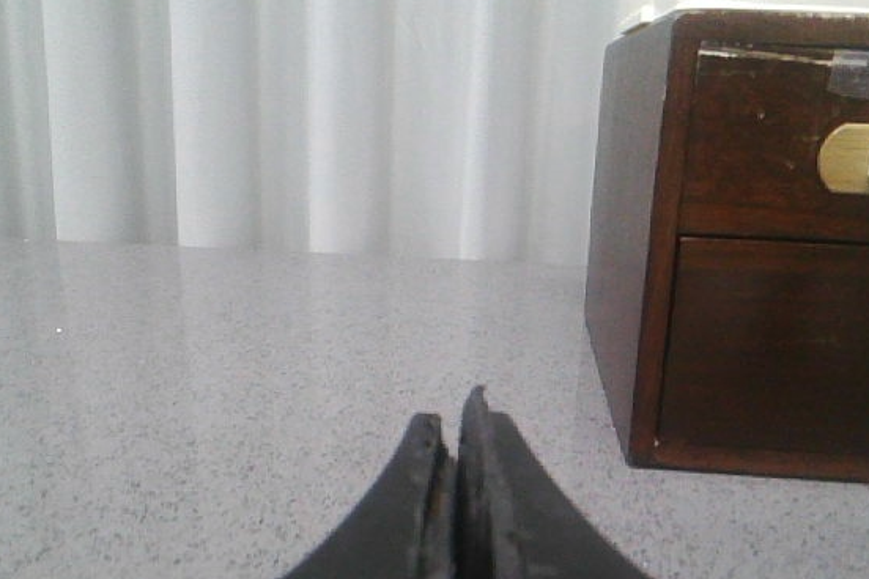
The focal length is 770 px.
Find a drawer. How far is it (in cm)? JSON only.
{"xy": [817, 354], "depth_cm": 35.6}
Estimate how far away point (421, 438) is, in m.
0.114
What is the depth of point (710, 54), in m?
0.327
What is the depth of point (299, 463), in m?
0.374
